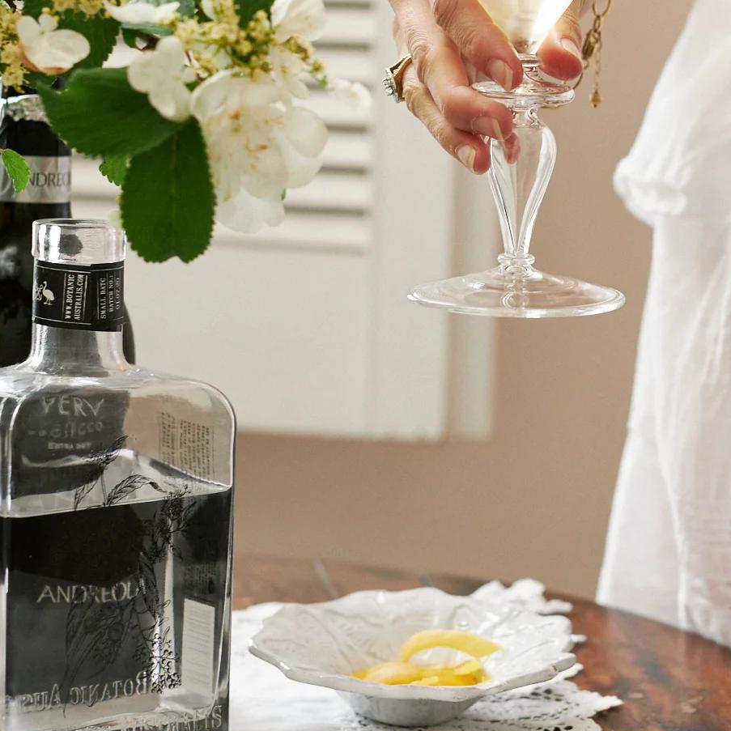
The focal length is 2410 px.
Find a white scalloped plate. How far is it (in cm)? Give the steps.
Pixel: (382, 639)
Edges: (249, 645), (570, 648)
Size in pixels = √((570 - 249)² + (648 - 645)²) = 321 px
True size ≈ 12.9 cm
Distance = focal length · true size / size in pixels = 2410 · 12.9 / 321 = 96.9 cm
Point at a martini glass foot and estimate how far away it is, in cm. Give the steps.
Pixel: (518, 294)
Edges: (411, 292), (623, 299)
Size in pixels = √((623 - 411)² + (299 - 292)²) = 212 px
True size ≈ 7.8 cm
Distance = focal length · true size / size in pixels = 2410 · 7.8 / 212 = 88.7 cm
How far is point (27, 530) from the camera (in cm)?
81.0
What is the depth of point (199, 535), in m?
0.846
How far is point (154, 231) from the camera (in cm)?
75.0
